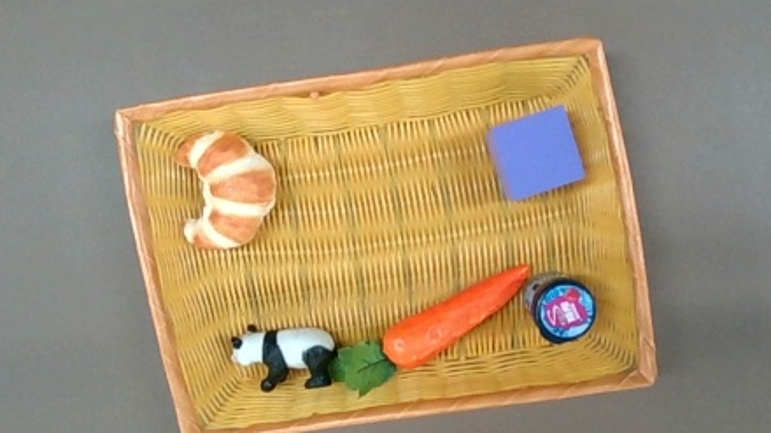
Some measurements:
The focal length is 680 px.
(1) Panning which way, right or left, would carry the croissant out of view before it ever reaches the centre?
Solution: right
(2) If we cropped this photo down to only its right half, would the croissant still be in it?
Solution: no
